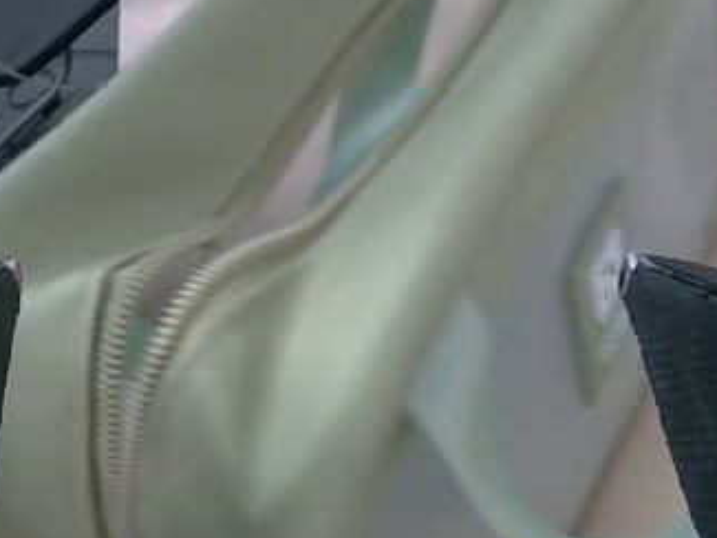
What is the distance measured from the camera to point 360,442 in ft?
0.404

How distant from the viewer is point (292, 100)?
16.8cm

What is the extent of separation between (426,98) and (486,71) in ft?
0.041

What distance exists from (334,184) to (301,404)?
0.047m

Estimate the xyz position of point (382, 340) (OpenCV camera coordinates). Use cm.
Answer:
(0.3, 1.0, 12.8)

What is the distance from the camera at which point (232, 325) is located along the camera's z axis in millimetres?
130

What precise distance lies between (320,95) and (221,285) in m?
0.053

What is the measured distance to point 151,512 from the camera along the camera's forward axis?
0.422ft

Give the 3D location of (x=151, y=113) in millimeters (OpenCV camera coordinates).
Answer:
(-38, -29, 158)

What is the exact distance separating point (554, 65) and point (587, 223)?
0.040 metres

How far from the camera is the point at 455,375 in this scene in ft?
0.452

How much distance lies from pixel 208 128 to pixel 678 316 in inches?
3.68

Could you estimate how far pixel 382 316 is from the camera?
0.425 feet

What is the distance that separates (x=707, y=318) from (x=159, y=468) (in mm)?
76

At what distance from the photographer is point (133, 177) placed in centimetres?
15.2

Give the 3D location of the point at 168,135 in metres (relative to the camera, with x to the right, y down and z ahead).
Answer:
(-0.035, -0.025, 0.158)

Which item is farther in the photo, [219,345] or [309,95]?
[309,95]

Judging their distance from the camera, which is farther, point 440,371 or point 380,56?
point 380,56

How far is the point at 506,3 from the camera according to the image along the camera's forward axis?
0.592ft

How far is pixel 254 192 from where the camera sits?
0.518 ft

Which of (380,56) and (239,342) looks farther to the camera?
(380,56)
